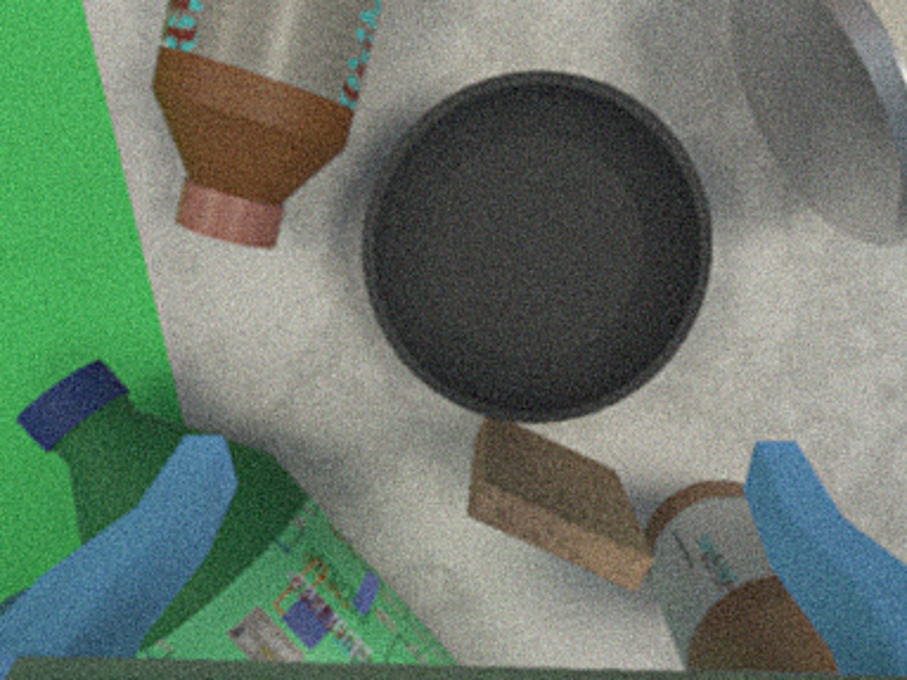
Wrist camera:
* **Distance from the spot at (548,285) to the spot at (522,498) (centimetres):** 7.9 cm
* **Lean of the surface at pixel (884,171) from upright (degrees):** 0°
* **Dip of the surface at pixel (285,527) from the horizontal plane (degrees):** 69°
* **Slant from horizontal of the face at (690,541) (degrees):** 90°
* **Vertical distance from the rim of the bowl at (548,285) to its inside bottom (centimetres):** 2.3 cm
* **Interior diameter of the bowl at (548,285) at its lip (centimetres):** 9.7 cm
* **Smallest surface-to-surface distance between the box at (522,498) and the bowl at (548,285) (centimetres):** 0.6 cm
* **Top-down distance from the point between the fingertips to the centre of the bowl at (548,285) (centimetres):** 3.9 cm
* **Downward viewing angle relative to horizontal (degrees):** 79°
